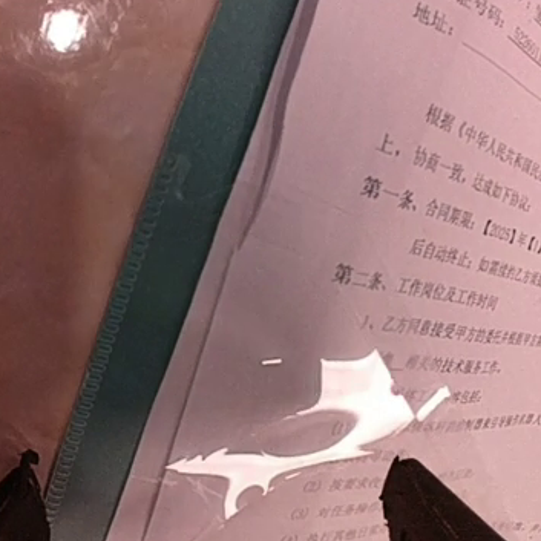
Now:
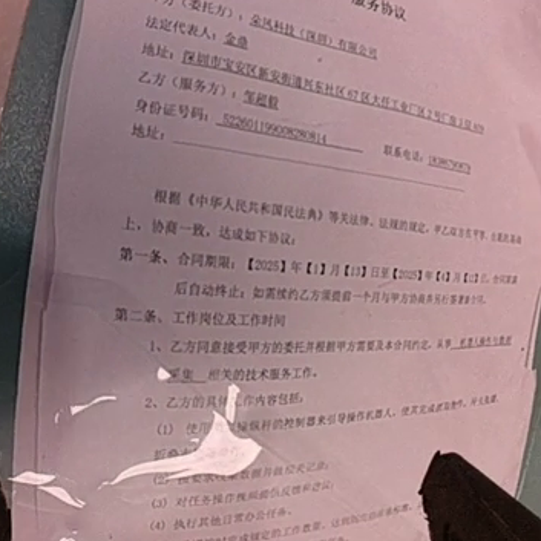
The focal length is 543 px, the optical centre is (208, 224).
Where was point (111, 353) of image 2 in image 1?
[313, 325]
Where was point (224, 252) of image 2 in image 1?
[470, 206]
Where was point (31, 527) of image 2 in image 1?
[132, 540]
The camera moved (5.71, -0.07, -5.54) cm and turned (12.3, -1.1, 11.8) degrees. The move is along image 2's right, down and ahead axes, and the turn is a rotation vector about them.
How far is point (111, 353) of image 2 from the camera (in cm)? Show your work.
In image 1: (313, 325)
Lens distortion: small
With the camera's turn undone = (313, 325) rotated by (-12.3, 1.1, -11.8) degrees = (363, 425)
Parallax in x = 363 - 111 = 252 px
Pixels from centre = 363 - 208 = 155 px
Depth = (focal length * move right - pixels from centre * move ahead) / parallax = (543 * 5.71 - 155 * (-5.54)) / 252 = (3100.53 - (-858.7)) / 252 = 3959.23 / 252 = 15.7 cm
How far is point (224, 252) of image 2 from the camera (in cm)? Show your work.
In image 1: (470, 206)
Lens distortion: too large to triangulate
Depth by eye ≈ 16.6 cm
